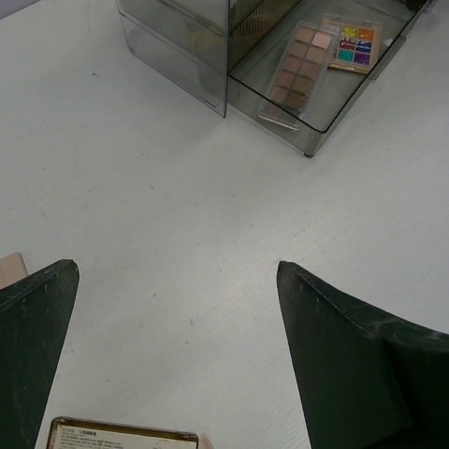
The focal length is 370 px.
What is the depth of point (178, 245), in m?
0.375
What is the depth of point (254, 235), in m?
0.373
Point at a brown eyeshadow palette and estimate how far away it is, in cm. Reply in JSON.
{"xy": [309, 53], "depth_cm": 42.0}
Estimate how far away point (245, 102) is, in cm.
40.0
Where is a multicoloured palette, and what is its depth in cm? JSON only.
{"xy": [356, 53], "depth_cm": 43.2}
